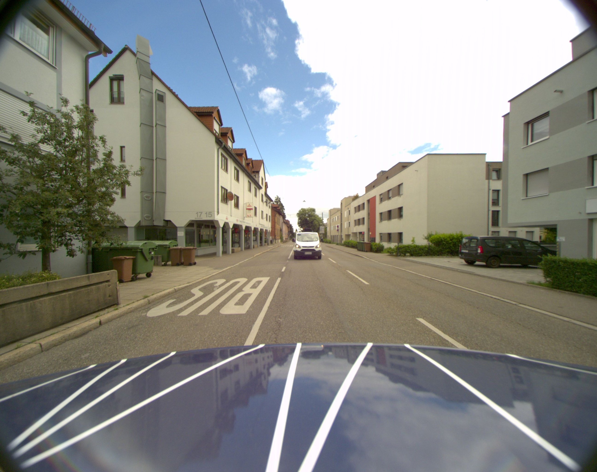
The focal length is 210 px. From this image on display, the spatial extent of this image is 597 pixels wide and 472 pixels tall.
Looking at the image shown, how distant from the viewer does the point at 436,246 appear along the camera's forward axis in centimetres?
1662

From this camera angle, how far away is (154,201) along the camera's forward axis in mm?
15948

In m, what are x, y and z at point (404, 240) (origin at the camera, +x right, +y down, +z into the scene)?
(12.16, 0.23, 24.29)

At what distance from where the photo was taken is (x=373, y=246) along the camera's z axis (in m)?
21.4

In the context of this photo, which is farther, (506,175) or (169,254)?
(506,175)

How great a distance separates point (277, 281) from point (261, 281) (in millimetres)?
612

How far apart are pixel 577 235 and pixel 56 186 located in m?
18.7

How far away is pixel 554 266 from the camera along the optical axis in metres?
6.11

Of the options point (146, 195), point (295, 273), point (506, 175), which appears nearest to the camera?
point (295, 273)

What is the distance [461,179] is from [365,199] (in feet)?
63.2

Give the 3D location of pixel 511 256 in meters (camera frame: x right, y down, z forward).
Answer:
(10.45, 0.88, 10.36)

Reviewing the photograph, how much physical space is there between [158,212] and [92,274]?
8982 mm

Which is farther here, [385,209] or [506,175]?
[385,209]

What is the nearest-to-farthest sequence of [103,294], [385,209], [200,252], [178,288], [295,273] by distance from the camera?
[103,294]
[178,288]
[295,273]
[200,252]
[385,209]

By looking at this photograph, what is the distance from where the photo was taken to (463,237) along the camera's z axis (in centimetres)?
1606

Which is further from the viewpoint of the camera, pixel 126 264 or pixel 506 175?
pixel 506 175

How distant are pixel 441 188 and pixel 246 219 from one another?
66.8 feet

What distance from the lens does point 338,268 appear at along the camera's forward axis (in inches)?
447

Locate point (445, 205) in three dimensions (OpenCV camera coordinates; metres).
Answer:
(13.74, -3.12, 19.76)

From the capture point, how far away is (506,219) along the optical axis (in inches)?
529

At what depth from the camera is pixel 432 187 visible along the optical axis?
19.7 m

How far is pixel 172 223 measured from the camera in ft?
55.0

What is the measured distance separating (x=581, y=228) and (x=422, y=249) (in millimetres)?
7671
